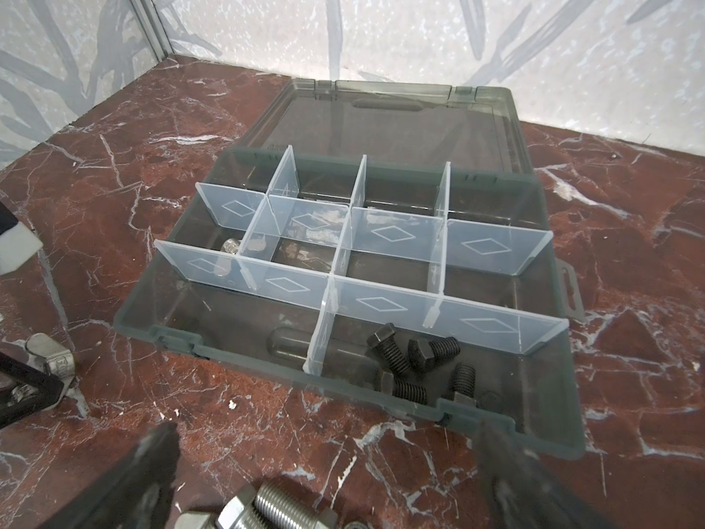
Where is the silver bolt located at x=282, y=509 vertically in the frame compared to the black screw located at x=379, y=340, up or down? -> down
Could you check whether the gripper is right or left of the silver bolt in this image? -> right
If the gripper moves right, does it get farther from the black screw? -> Nope
